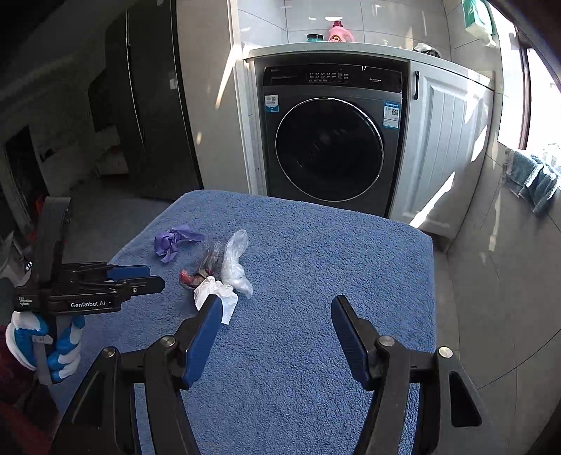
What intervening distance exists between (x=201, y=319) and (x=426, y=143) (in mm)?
967

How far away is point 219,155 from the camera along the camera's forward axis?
3.298 feet

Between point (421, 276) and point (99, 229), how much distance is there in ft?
7.191

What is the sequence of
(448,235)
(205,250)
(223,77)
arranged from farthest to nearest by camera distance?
(448,235)
(223,77)
(205,250)

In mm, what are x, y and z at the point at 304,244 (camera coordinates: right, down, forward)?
(45, 0, 355)

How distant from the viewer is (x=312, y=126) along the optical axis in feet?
2.581

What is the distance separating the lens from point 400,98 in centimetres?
57.5

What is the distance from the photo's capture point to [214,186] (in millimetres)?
1156

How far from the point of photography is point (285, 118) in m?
0.808

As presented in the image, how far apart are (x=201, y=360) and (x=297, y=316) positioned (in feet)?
0.646

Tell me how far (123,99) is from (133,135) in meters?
0.323

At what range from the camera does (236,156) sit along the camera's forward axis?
3.180ft

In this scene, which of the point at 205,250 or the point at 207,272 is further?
the point at 205,250

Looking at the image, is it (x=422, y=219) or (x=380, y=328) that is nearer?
(x=380, y=328)

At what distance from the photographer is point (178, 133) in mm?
1057

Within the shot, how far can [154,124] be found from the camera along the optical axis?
3.531 ft

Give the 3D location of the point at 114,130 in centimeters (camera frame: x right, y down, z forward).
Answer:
(-213.9, -150.8, 194.0)
